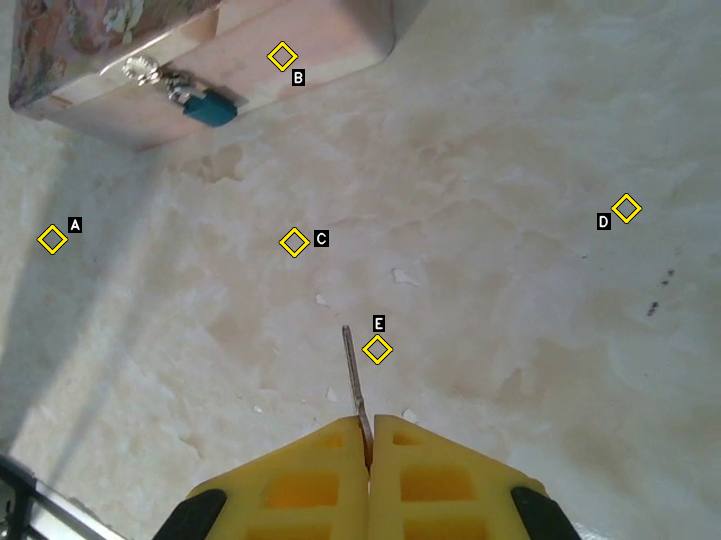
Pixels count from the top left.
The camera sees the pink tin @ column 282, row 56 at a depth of 25.2 cm.
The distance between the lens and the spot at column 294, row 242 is 27.2 cm.
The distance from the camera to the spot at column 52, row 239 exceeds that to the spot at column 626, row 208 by 21.8 cm.
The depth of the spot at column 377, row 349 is 23.8 cm.
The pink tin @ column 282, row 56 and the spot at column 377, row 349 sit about 17.4 cm from each other.
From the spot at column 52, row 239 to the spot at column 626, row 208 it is 45.6 cm.
